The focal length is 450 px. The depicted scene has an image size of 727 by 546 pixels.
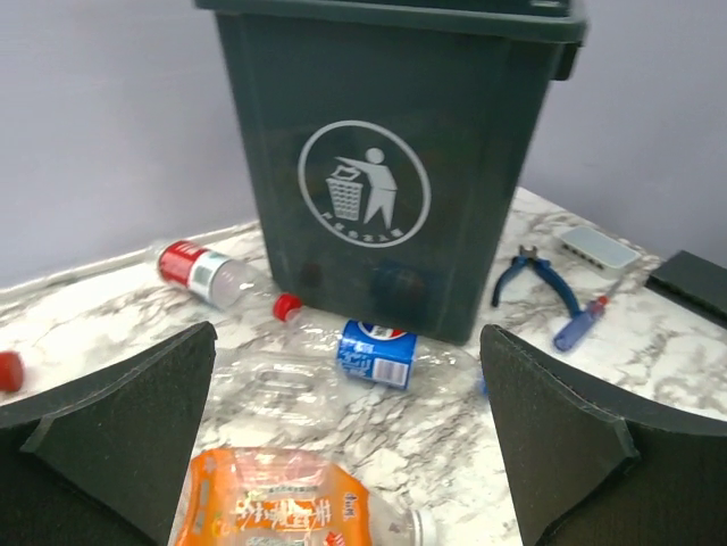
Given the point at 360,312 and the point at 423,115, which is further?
the point at 360,312

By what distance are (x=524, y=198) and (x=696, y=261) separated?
29.8 cm

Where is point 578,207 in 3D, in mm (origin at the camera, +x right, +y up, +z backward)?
(392, 132, -821)

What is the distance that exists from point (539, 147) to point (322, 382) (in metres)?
0.64

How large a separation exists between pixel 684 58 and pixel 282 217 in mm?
600

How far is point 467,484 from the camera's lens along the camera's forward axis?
0.39 metres

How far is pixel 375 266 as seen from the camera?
0.48 meters

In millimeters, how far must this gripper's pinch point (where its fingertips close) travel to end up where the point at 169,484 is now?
66

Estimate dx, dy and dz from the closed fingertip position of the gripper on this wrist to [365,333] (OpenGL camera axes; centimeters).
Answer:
(0.5, -3.8, -31.2)

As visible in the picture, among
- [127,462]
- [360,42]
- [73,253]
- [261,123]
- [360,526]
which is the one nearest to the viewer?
[127,462]

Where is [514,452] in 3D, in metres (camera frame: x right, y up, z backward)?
(0.039, -0.046, -0.116)

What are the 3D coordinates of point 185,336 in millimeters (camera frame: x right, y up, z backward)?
(-53, -17, -130)

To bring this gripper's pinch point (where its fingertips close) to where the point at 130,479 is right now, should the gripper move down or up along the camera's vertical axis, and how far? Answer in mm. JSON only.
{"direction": "down", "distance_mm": 25}

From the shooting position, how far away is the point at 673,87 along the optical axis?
0.64 meters

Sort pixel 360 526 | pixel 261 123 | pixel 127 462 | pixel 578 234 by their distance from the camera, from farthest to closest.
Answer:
pixel 578 234
pixel 261 123
pixel 360 526
pixel 127 462

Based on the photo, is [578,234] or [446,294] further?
[578,234]

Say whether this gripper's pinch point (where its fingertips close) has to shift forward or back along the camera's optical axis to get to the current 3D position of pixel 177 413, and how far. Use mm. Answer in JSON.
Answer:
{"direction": "back", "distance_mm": 29}

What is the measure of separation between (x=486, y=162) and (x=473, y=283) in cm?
13.5

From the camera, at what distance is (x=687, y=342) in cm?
54.0

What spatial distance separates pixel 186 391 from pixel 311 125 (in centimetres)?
32.2

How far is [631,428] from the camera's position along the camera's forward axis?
67 millimetres

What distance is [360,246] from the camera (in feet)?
1.53

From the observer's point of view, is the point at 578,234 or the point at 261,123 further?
the point at 578,234

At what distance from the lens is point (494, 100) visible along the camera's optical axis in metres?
0.33

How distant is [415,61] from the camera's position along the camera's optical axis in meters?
0.33

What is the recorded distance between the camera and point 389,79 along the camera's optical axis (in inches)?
13.72

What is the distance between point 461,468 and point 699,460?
388mm
